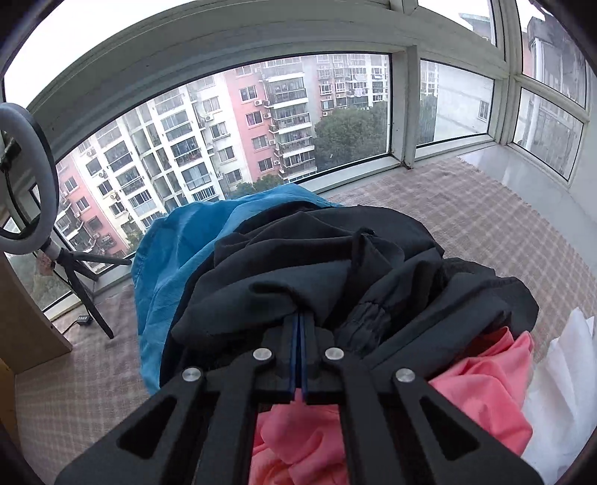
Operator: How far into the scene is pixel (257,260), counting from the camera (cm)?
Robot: 15.9 cm.
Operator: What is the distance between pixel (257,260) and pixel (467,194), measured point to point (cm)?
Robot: 57.2 cm.
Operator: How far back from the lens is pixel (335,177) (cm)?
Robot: 53.8 cm.
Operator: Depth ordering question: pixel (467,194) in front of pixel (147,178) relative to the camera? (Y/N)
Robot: N.
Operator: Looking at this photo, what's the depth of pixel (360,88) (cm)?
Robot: 42.2 cm.
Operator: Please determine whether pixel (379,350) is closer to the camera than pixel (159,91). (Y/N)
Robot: Y.
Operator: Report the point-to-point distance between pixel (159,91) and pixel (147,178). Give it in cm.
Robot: 18.0 cm.
